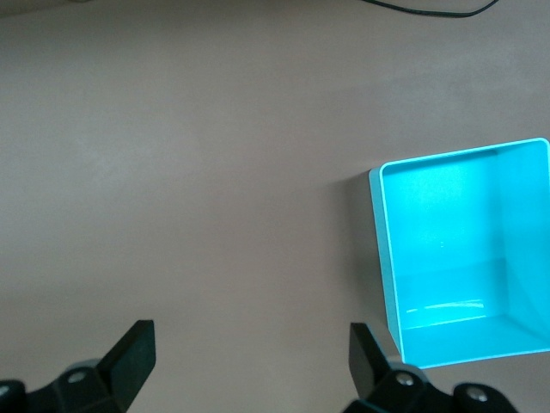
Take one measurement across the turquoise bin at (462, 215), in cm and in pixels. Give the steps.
Actual size ~ 33.7 cm
Edges: (457, 152), (484, 358)
Apparent size = sqrt((484 - 457)**2 + (358 - 152)**2) = 208 px
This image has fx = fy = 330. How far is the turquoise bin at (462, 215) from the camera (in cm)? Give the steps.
Depth = focal length * actual size / apparent size = 330 * 33.7 / 208 = 53.5 cm
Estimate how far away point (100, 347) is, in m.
0.619
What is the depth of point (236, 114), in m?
0.564
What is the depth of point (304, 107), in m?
0.561
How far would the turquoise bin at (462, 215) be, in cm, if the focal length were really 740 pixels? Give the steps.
Depth = focal length * actual size / apparent size = 740 * 33.7 / 208 = 119.9 cm
